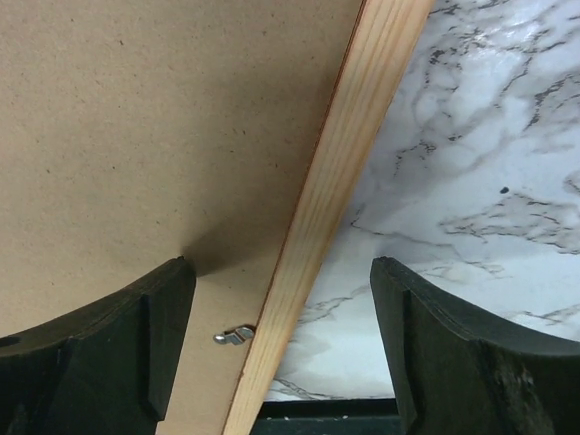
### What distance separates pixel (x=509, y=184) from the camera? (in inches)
roughly 5.0 in

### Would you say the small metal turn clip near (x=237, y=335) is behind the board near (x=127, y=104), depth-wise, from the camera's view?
yes

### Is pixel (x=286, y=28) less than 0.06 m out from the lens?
no

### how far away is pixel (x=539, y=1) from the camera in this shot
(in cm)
roughly 9.6 cm

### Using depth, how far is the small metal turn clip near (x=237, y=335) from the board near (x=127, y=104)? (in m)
roughly 0.109 m

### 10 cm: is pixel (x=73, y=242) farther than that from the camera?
yes

